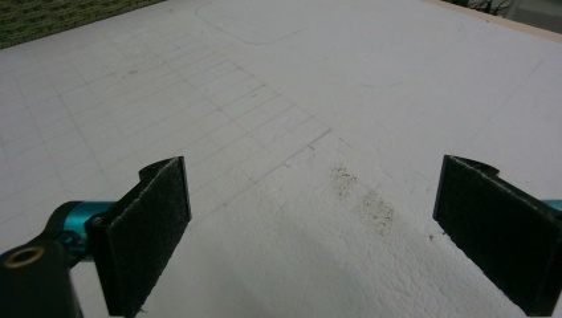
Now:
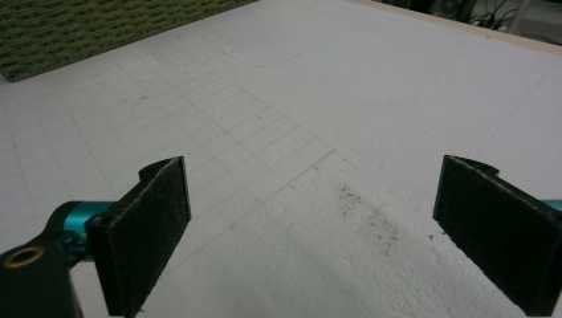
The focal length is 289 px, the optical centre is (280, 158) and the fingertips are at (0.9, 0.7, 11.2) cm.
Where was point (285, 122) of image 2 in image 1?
[281, 101]
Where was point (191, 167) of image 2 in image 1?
[183, 144]
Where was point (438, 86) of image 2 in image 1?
[436, 69]
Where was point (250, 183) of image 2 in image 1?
[244, 161]
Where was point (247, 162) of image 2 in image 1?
[241, 139]
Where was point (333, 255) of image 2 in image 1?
[328, 233]
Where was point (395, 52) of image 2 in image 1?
[394, 33]
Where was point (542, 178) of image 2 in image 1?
[540, 164]
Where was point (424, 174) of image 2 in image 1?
[421, 156]
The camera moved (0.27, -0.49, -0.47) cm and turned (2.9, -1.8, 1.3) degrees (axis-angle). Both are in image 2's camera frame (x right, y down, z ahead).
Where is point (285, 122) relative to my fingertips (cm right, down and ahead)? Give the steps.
In image 1: (281, 101)
Lens distortion: small
Corrected for the turn = (281, 101) rotated by (-2.9, 1.8, -1.3) degrees = (289, 116)
Shift in y = 116 − 122 = -6 px, too small to triangulate
Estimated depth ≈ 24.4 cm
Right of the camera = (x − centre x) × depth / focal length = (285 − 280) × 24.4 / 289 = 0.4 cm
Down from the camera = (y − centre y) × depth / focal length = (122 − 158) × 24.4 / 289 = -3.0 cm
From the fingertips = (right, down, depth) − fingertips = (0.4, -3.0, 24.4) − (0.9, 0.7, 11.2) = (-0.5, -3.7, 13.2) cm
If I closed now, would that point be between the fingertips? no
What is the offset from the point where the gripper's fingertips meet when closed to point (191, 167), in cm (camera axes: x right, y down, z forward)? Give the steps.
In image 1: (183, 144)
Lens distortion: small
Corrected for the turn = (183, 144) rotated by (-2.9, 1.8, -1.3) degrees = (193, 161)
Shift in y = 161 − 167 = -6 px, too small to triangulate
Estimated depth ≈ 21.6 cm
Right of the camera = (x − centre x) × depth / focal length = (191 − 280) × 21.6 / 289 = -6.7 cm
Down from the camera = (y − centre y) × depth / focal length = (167 − 158) × 21.6 / 289 = 0.7 cm
From the fingertips = (right, down, depth) − fingertips = (-6.7, 0.7, 21.6) − (0.9, 0.7, 11.2) = (-7.6, 0.0, 10.4) cm
If I closed now, would that point be between the fingertips? no
